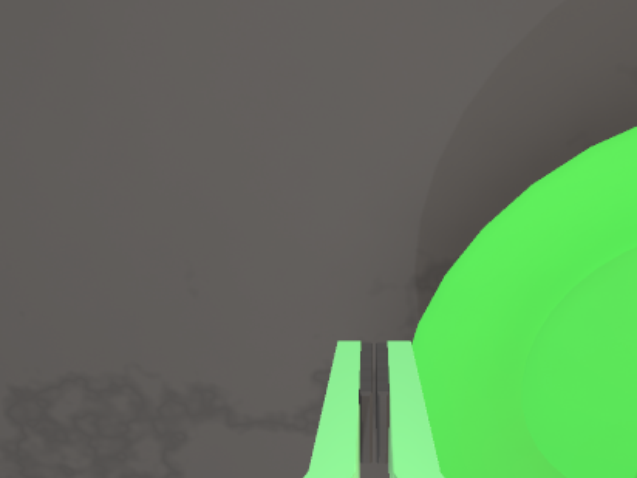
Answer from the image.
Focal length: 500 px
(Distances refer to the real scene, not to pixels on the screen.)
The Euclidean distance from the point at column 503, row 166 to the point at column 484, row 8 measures 1.6in.
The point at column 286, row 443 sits 7.0in from the camera.
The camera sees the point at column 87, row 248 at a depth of 6.1in.
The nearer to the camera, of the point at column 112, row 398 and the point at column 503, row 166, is the point at column 503, row 166.
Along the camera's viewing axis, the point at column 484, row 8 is 4.6in out.
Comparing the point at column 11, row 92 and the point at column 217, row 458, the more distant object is the point at column 217, row 458.
